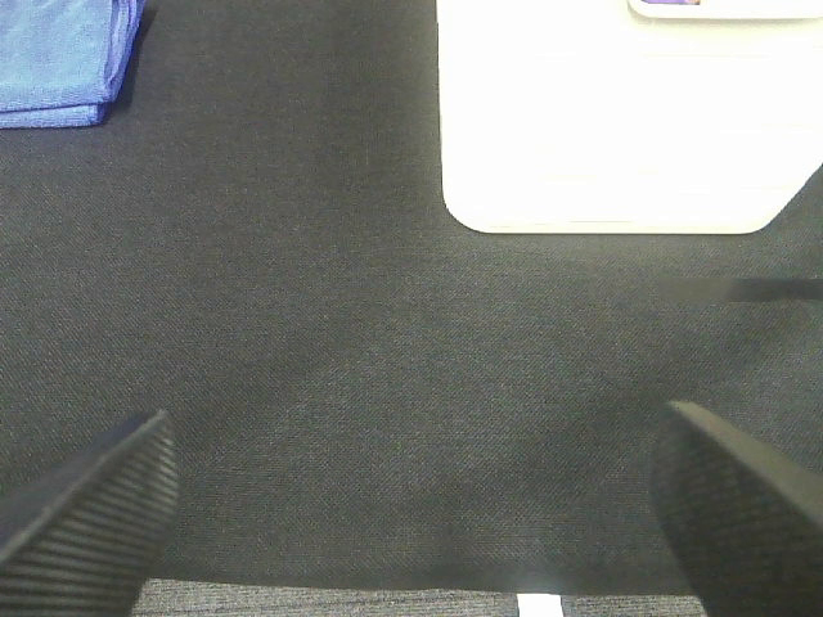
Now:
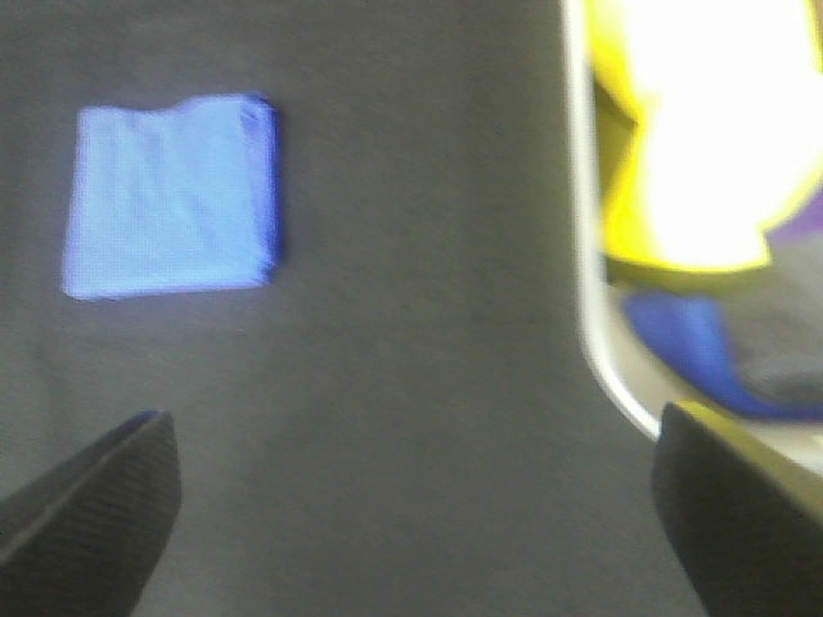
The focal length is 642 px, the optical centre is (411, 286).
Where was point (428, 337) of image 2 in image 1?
[274, 176]
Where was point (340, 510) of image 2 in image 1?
[138, 331]
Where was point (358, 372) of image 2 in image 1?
[188, 203]
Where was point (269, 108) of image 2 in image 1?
out of view
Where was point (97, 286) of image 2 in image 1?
out of view
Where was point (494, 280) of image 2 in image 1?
[347, 135]
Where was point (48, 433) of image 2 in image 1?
out of view
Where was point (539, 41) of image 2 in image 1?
out of view
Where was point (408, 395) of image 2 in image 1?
[243, 223]
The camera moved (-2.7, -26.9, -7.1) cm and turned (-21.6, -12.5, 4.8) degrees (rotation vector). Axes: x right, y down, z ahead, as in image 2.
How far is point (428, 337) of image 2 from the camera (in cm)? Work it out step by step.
Match in image 1: (274, 176)
Lens distortion: small
With the camera's turn undone = (274, 176) rotated by (21.6, 12.5, -4.8) degrees = (387, -90)
Parallax in y = -90 − 337 = -427 px
Pixels from centre = -90 − 286 = -376 px
Depth = (focal length × move down − pixels from centre × move ahead) ÷ parallax = (642 × (-26.9) − (-376) × (-7.1)) ÷ (-427) = (-17269.8 − 2669.6) ÷ (-427) = -19939.4 ÷ (-427) = 46.7 cm
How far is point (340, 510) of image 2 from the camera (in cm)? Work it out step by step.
Match in image 1: (138, 331)
Lens distortion: small
With the camera's turn undone = (138, 331) rotated by (21.6, 12.5, -4.8) degrees = (280, 104)
Parallax in y = 104 − 510 = -406 px
Pixels from centre = 104 − 286 = -182 px
Depth = (focal length × move down − pixels from centre × move ahead) ÷ parallax = (642 × (-26.9) − (-182) × (-7.1)) ÷ (-406) = (-17269.8 − 1292.2) ÷ (-406) = -18562 ÷ (-406) = 45.7 cm
